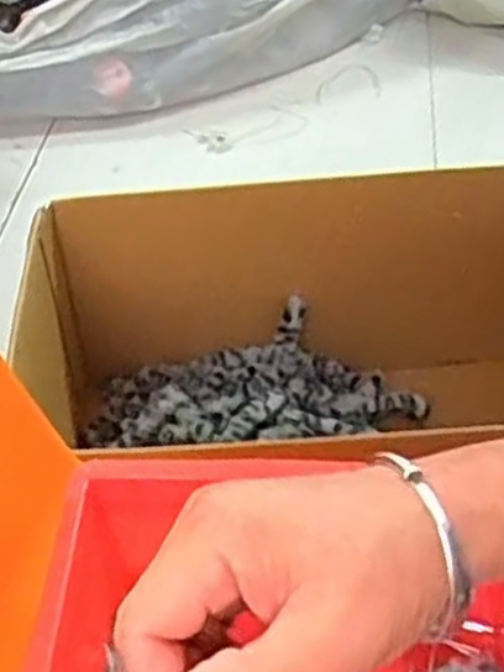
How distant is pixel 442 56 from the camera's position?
4.829 ft

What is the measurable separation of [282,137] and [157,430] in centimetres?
60.1

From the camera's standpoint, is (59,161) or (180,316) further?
(59,161)

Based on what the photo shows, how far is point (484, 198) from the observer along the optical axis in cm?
88.0

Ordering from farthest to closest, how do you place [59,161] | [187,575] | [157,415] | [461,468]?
[59,161], [157,415], [461,468], [187,575]

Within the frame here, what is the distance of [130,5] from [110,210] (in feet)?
1.76

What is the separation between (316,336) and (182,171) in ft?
1.38

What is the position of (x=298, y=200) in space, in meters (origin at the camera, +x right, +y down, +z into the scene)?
(0.045, -0.130, 0.876)

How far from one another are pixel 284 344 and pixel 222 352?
72mm

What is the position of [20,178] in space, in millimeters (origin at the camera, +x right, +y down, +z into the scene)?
(-334, -225, 1276)

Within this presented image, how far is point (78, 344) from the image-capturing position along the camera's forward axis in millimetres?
942

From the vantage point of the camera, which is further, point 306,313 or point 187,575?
point 306,313

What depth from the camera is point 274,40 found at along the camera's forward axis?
1.39 metres

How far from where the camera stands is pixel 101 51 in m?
1.28

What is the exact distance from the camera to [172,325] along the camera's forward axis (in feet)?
3.25

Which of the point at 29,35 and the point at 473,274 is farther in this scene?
the point at 29,35

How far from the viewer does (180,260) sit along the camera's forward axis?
0.93 metres

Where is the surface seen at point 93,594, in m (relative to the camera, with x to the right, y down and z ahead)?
(-0.089, 0.142, 0.529)

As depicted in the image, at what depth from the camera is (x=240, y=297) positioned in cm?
97.4

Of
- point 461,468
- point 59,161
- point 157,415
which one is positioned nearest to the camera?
point 461,468

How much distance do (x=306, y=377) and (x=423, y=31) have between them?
2.464ft

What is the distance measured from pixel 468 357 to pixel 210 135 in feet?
1.73

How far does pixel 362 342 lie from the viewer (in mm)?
1035
